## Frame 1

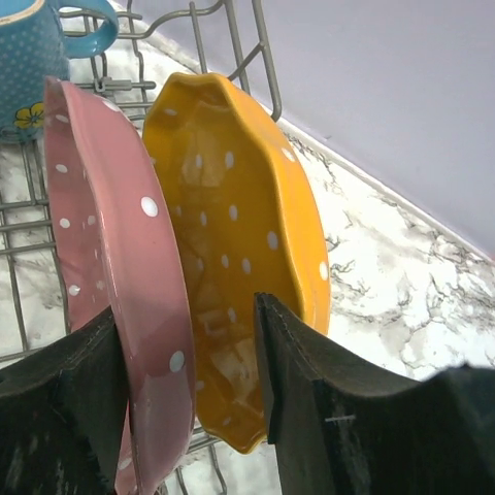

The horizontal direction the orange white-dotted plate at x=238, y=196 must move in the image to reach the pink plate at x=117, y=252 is left.
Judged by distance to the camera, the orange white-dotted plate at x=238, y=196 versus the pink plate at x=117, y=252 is farther.
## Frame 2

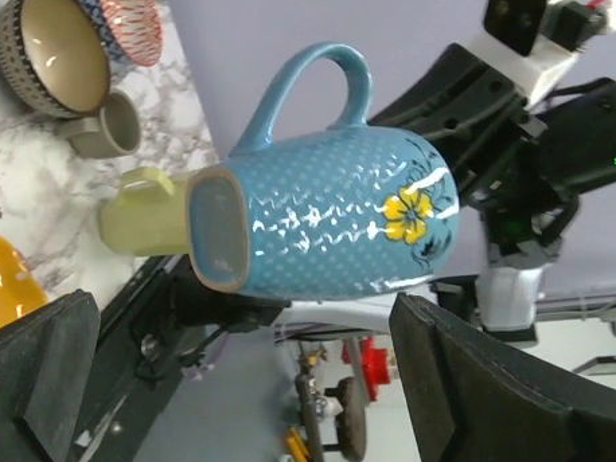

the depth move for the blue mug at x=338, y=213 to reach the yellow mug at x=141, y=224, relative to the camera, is farther
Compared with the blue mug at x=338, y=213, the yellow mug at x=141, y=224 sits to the left in the photo.
